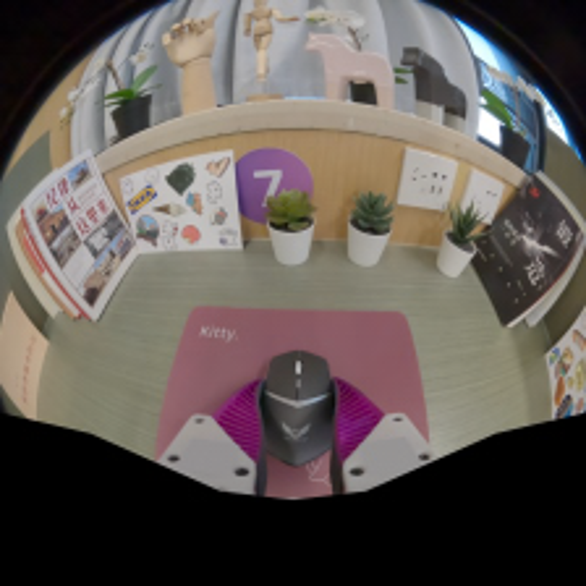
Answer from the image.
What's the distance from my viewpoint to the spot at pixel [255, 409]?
Roughly 0.110 m from the viewpoint.
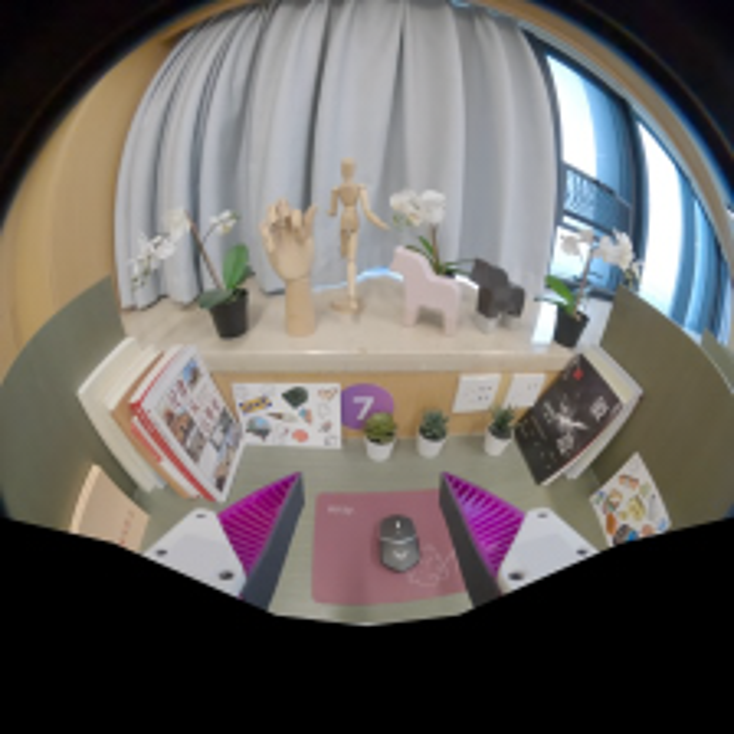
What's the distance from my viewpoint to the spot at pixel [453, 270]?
Roughly 0.641 m from the viewpoint.
